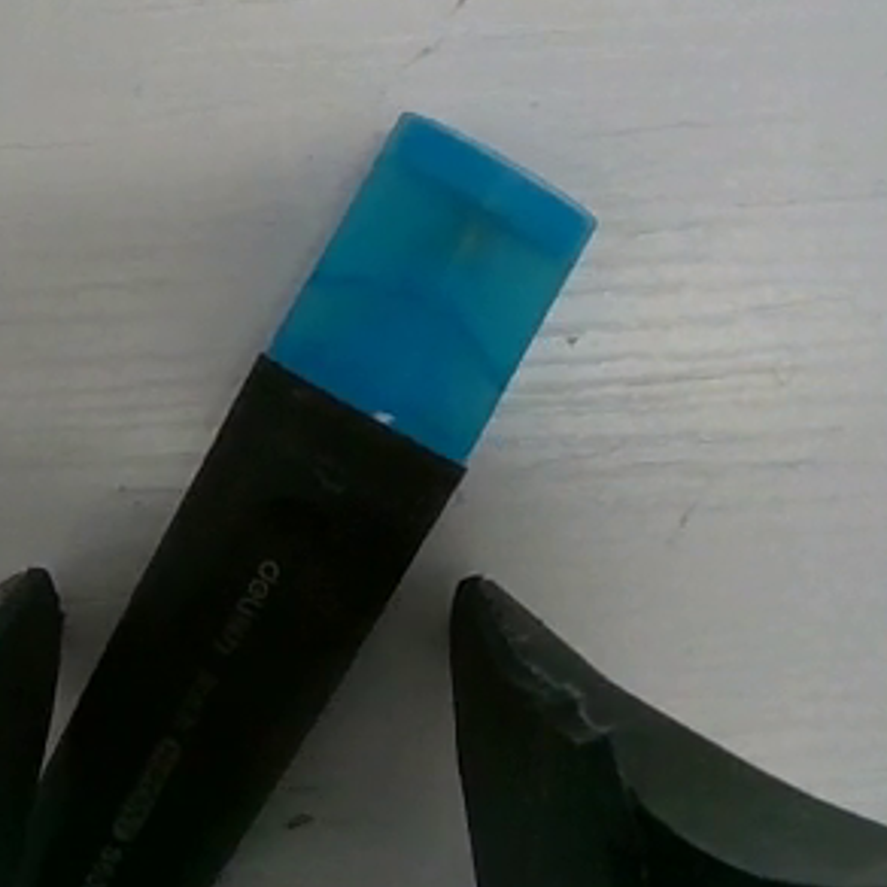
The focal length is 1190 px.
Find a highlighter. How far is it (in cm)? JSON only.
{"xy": [350, 429], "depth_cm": 13.3}
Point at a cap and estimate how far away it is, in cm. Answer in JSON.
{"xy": [445, 262], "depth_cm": 13.3}
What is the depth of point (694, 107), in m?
0.144
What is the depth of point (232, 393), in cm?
14.7
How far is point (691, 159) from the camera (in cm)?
14.5
